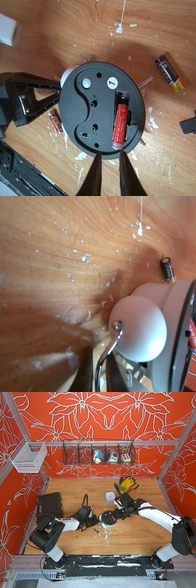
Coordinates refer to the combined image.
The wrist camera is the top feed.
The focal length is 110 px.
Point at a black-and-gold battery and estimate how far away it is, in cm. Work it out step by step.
Pixel: (169, 74)
Edge pixels: (159, 57), (180, 91)
Span in the image = √((180 − 159)² + (91 − 57)²) = 40 px
Physical span ≈ 4.9 cm
Distance from the camera = focal length × physical span / span in the image = 110 × 4.9 / 40 = 13.5 cm
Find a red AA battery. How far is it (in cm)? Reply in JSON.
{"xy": [120, 124], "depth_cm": 12.1}
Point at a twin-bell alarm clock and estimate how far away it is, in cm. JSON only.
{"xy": [102, 110], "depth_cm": 13.7}
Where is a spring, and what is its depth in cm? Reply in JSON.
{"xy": [122, 96], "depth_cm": 12.7}
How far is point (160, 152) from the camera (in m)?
0.171
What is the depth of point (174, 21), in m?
0.143
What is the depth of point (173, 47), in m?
0.147
